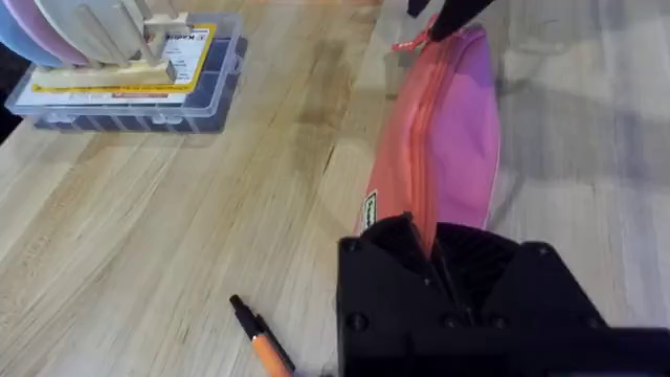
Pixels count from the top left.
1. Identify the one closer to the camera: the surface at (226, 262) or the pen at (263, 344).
pen at (263, 344)
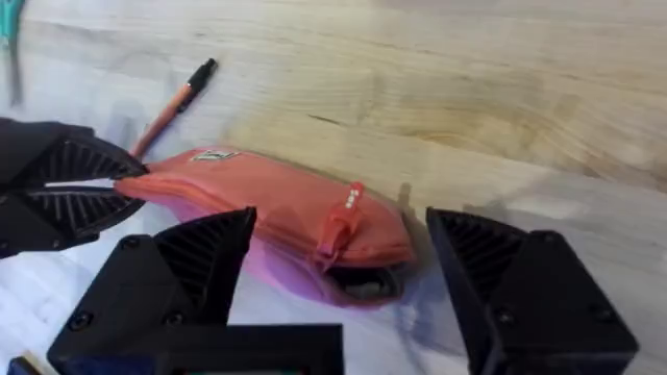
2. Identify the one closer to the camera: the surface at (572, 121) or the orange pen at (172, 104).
surface at (572, 121)
